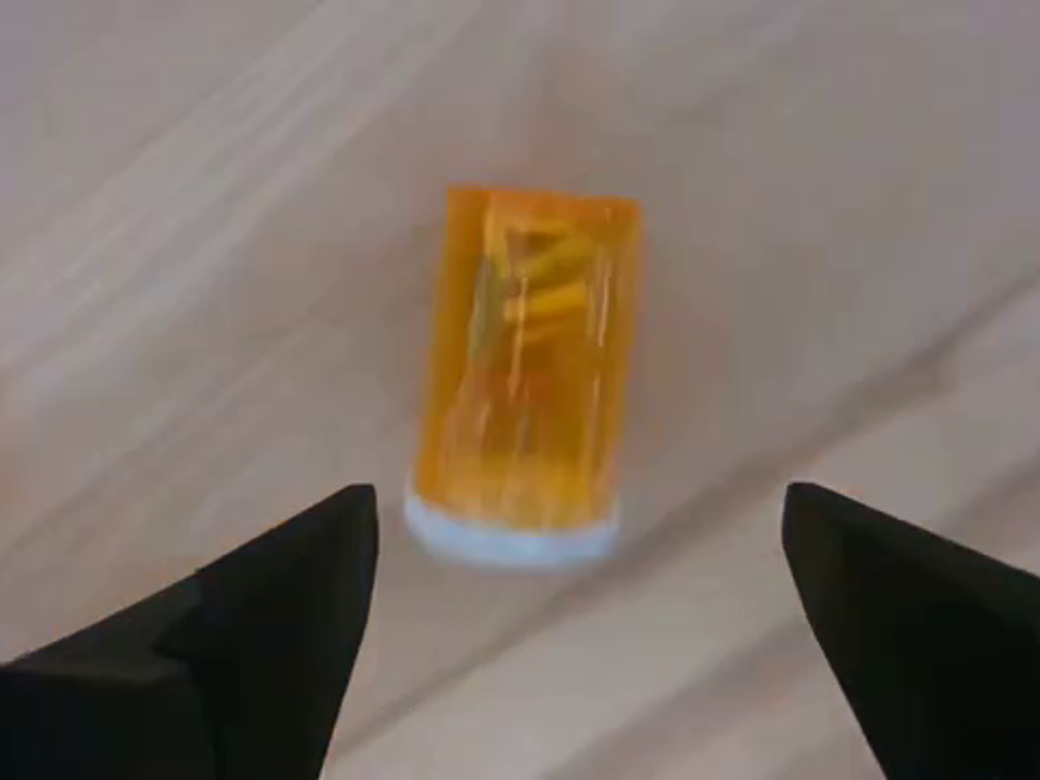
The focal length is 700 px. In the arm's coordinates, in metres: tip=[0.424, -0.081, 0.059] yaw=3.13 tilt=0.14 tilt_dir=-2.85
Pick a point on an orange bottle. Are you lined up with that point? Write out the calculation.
Orange bottle: at (512, 484)
Where the gripper would land: (556, 455)
Gap right in the image ≈ -0.008 m
Gap up in the image ≈ -0.005 m
Image right, in the arm's axes = (cos(yaw), sin(yaw)) = (cos(3.13), sin(3.13)) = (-1.000, 0.012)
Image up, in the arm's axes = (-sin(yaw), cos(yaw)) = (-0.012, -1.000)
Move = gap right × image right + gap up × image up = -0.008 × (-1.000, 0.012) + (-0.005) × (-0.012, -1.000) = (0.008, 0.005) m
Goal = tip + move = (0.424, -0.081) + (0.008, 0.005) = (0.432, -0.076) m
Distance to move = √(0.008² + 0.005²) = 0.009 m
Lined up (within 0.02 m)? 0.009 < 0.02, so yes
